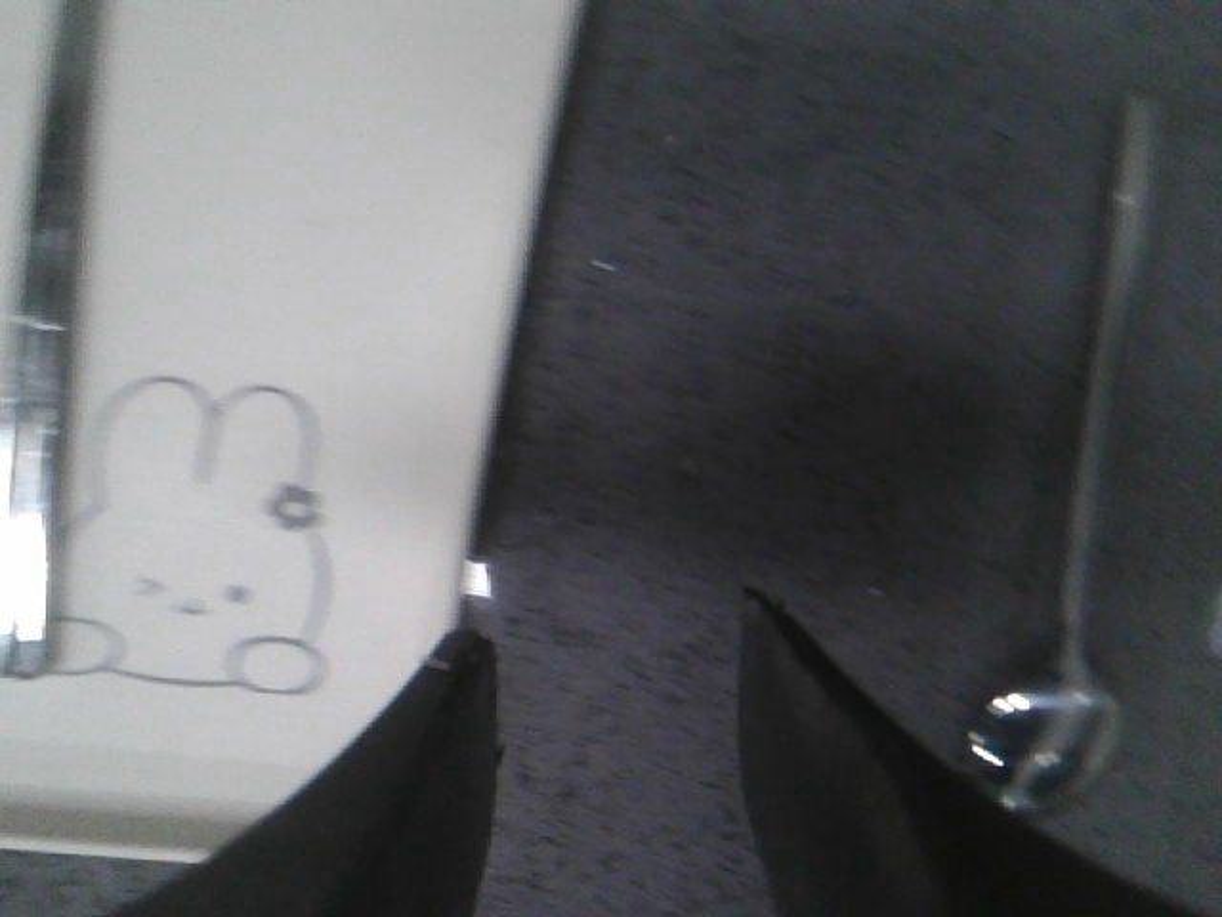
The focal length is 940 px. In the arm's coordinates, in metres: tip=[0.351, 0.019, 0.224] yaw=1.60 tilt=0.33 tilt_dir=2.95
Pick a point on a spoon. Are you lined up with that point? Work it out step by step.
Spoon: pixel (1041, 740)
Going straight down, the gripper lands at: (590, 552)
Offset right in the picture ≈ 0.113 m
Offset up in the picture ≈ -0.051 m
Picture right, in the arm's axes = (cos(yaw), sin(yaw)) = (cos(1.60), sin(1.60)) = (-0.029, 1.000)
Picture up, in the arm's axes = (-sin(yaw), cos(yaw)) = (-1.000, -0.029)
Move = offset right × picture right + offset up × picture up = 0.113 × (-0.029, 1.000) + (-0.051) × (-1.000, -0.029) = (0.048, 0.114) m
New position = tip + move = (0.351, 0.019) + (0.048, 0.114) = (0.399, 0.133) m
Length of the move = √(0.048² + 0.114²) = 0.124 m
Lined up (within 0.02 m)? 0.124 ≥ 0.02, so no
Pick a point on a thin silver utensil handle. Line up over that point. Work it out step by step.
Thin silver utensil handle: pixel (41, 319)
Going straight down, the gripper lands at: (590, 552)
Offset right in the picture ≈ -0.120 m
Offset up in the picture ≈ 0.058 m
Picture right, in the arm's axes = (cos(yaw), sin(yaw)) = (cos(1.60), sin(1.60)) = (-0.029, 1.000)
Picture up, in the arm's axes = (-sin(yaw), cos(yaw)) = (-1.000, -0.029)
Move = offset right × picture right + offset up × picture up = -0.120 × (-0.029, 1.000) + 0.058 × (-1.000, -0.029) = (-0.055, -0.122) m
New position = tip + move = (0.351, 0.019) + (-0.055, -0.122) = (0.296, -0.103) m
Length of the move = √((-0.055)² + (-0.122)²) = 0.134 m
Lined up before moving (within 0.02 m)? 0.134 ≥ 0.02, so no
